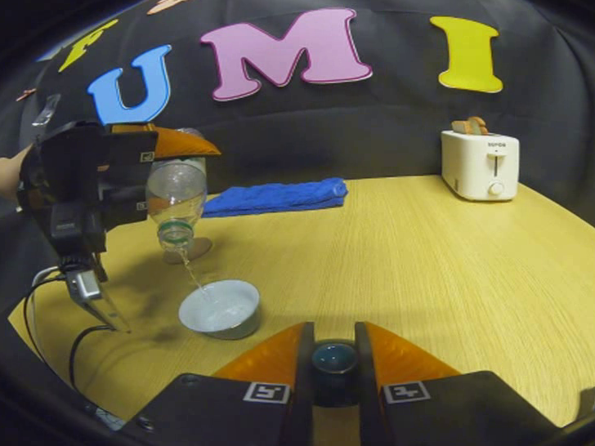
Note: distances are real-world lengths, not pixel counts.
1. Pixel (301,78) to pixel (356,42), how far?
Somewhere around 0.172 m.
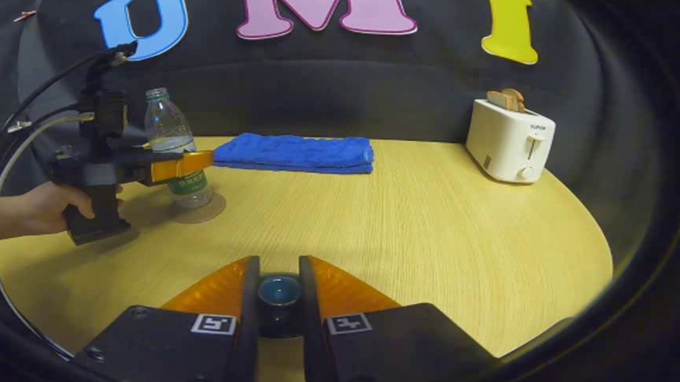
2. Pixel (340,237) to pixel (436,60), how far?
Somewhere around 0.494 m.
